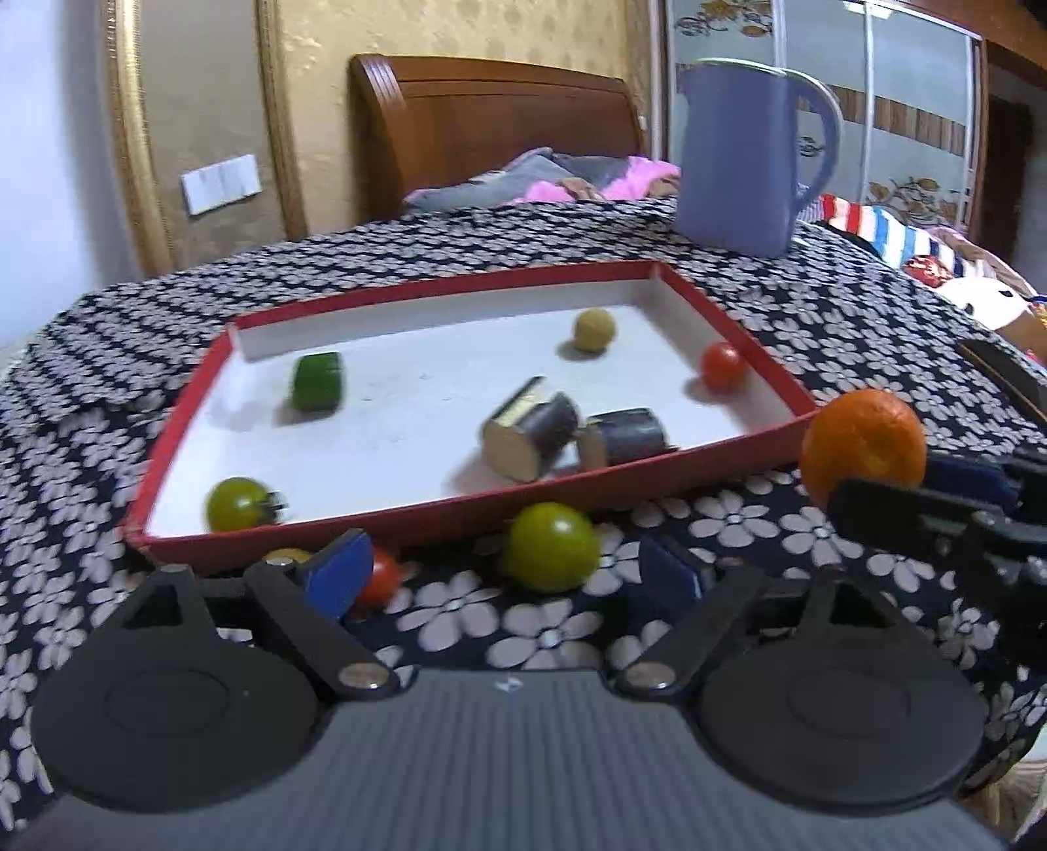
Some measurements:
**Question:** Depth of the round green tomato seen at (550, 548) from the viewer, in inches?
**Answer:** About 6.2 inches.

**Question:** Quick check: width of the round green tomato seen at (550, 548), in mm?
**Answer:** About 32 millimeters.

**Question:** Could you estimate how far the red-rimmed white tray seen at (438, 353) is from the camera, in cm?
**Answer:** About 30.6 centimeters.

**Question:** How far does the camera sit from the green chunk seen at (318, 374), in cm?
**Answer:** About 25.2 centimeters.

